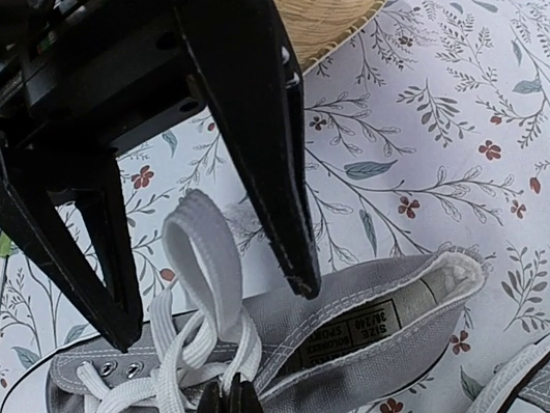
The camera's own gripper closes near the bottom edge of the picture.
Nearest to the fingers out of the cloth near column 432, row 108 and the woven basket near column 325, row 4?
It would be the cloth.

